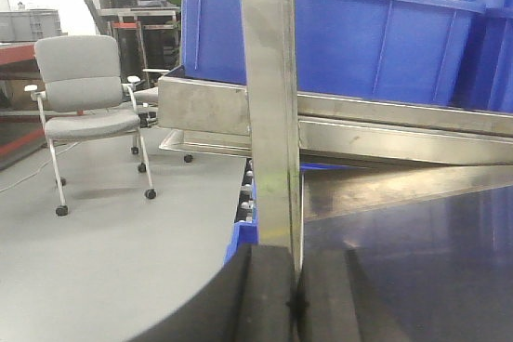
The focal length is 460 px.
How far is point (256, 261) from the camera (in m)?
0.10
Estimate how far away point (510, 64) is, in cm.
66.7
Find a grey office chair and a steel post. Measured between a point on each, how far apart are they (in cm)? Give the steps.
Grey office chair: pixel (88, 98), depth ≈ 263.6 cm
Steel post: pixel (269, 105), depth ≈ 55.8 cm
Difference across the image ≈ 115.5 cm
Depth difference = 263.6 - 55.8 = 207.8 cm
Total distance = sqrt(difference across the image^2 + depth difference^2) = sqrt(115.5^2 + 207.8^2) = 237.7 cm
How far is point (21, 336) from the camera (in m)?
1.58
